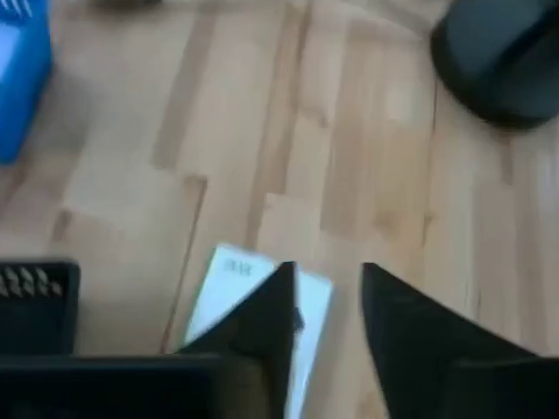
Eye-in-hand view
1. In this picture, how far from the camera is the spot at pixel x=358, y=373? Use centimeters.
I'd say 25.9 cm.
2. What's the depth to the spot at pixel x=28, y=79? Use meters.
I'd estimate 0.243 m.
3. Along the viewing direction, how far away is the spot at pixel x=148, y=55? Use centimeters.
I'd say 29.8 cm.
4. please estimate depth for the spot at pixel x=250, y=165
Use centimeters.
28.8 cm from the camera.
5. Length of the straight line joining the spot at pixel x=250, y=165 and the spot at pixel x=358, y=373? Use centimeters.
About 16.8 cm apart.
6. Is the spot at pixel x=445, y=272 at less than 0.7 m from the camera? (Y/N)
Y
